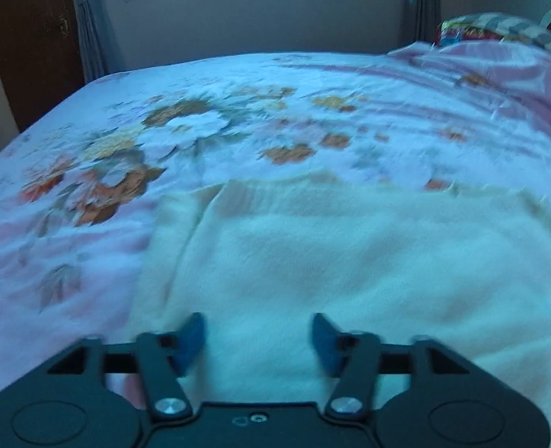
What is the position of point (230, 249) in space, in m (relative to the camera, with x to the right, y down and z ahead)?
(-0.033, 0.018, 0.213)

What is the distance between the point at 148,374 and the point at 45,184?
408mm

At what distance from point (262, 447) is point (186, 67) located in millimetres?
1003

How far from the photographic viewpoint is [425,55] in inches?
29.73

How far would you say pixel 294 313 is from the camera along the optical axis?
0.17 m

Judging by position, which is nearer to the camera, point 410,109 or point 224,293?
point 224,293

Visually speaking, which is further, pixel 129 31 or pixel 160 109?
pixel 129 31

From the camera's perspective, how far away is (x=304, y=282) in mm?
192

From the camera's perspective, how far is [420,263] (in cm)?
20.3

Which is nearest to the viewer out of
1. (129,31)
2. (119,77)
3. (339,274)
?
(339,274)

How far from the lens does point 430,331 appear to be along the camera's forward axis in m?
0.16

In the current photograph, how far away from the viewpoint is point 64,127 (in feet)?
1.72

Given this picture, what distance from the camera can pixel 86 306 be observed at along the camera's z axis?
0.19 m

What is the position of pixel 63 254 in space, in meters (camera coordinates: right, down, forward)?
(-0.199, 0.025, 0.229)

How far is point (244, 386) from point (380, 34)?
6.143 ft

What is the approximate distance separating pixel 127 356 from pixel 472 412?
0.332ft

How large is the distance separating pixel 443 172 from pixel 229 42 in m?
1.57

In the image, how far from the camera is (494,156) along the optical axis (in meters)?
0.34

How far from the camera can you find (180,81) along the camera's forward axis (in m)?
0.68

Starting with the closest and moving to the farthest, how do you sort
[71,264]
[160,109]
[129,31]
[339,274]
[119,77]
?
[339,274], [71,264], [160,109], [119,77], [129,31]

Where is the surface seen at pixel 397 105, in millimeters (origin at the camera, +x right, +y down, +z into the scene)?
(215, -212, 466)

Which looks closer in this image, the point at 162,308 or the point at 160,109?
the point at 162,308

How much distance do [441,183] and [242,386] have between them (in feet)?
0.91
